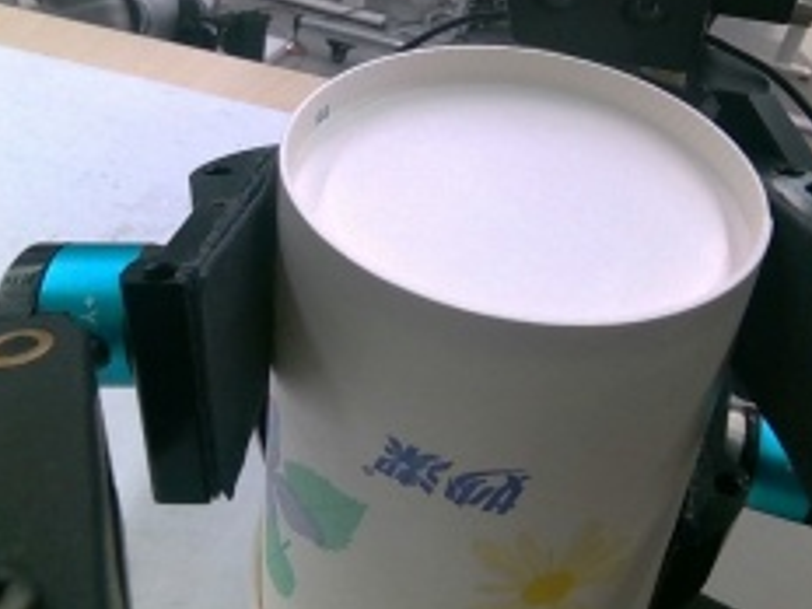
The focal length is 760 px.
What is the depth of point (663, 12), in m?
0.153
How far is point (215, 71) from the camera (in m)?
0.537
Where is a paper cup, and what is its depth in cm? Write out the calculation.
Position in the image: (526, 225)
Opposite edges: (280, 326), (727, 347)
Apparent span = √((727 - 280)² + (347 - 326)²) = 447 px
True span ≈ 5.1 cm
Distance = focal length × true span / apparent span = 760 × 5.1 / 447 = 8.7 cm
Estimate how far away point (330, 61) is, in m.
2.397
